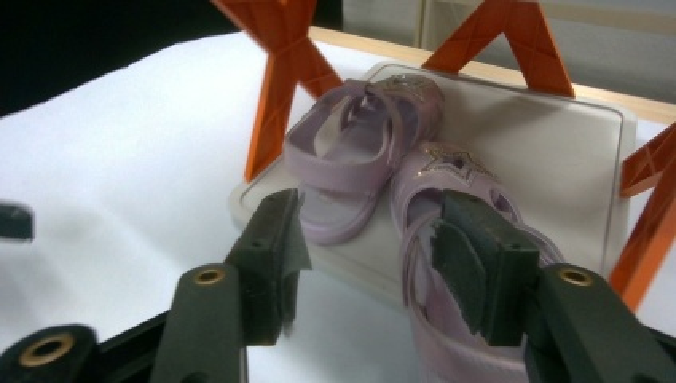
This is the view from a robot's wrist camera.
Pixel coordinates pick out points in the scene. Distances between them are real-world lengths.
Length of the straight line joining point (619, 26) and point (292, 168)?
151.7 cm
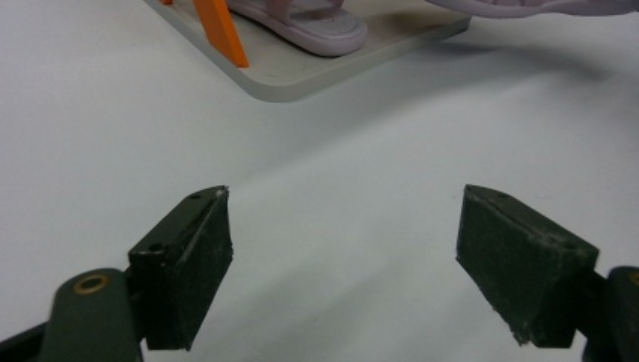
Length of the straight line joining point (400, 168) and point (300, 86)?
8.1 cm
